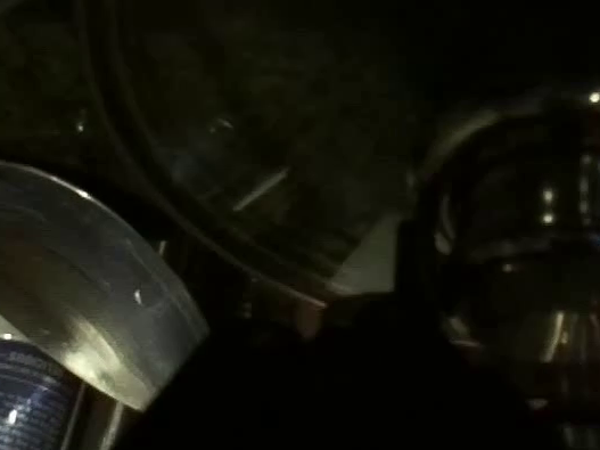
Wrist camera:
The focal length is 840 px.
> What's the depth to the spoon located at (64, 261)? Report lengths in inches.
8.8
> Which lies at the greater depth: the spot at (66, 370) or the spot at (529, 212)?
spot at (66, 370)
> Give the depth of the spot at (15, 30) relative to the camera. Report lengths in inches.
7.2
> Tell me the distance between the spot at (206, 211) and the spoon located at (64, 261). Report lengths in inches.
1.5
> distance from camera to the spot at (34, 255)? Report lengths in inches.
8.9
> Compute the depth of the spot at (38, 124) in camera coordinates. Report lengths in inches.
8.1
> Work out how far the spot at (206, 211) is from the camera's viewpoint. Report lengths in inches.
8.9
